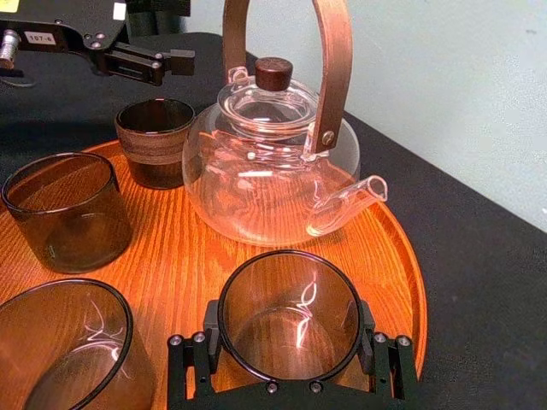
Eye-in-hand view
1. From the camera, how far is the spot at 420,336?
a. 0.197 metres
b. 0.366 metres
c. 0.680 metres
a
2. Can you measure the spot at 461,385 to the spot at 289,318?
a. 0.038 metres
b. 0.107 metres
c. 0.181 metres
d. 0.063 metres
b
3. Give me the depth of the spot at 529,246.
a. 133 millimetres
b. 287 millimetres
b
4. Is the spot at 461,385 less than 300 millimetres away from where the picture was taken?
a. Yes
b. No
a
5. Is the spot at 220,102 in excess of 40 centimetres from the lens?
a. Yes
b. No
b
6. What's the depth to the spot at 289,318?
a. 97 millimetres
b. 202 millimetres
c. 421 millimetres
b
